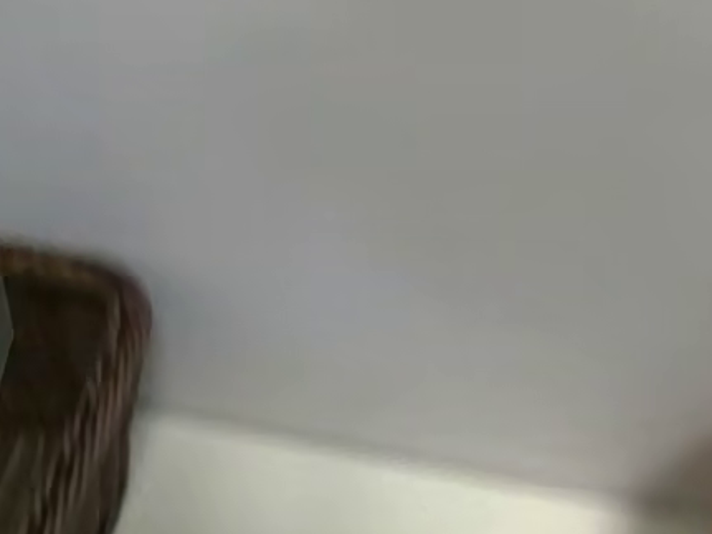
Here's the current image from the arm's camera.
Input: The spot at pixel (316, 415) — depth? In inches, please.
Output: 18.1 inches.
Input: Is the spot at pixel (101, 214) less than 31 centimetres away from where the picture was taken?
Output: No.
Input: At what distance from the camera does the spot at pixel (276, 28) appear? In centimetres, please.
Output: 31.6 centimetres.
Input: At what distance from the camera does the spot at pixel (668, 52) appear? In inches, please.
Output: 11.3 inches.
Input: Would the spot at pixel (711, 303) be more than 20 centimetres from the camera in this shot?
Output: Yes.
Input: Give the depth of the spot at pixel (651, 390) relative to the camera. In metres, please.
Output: 0.384 metres.
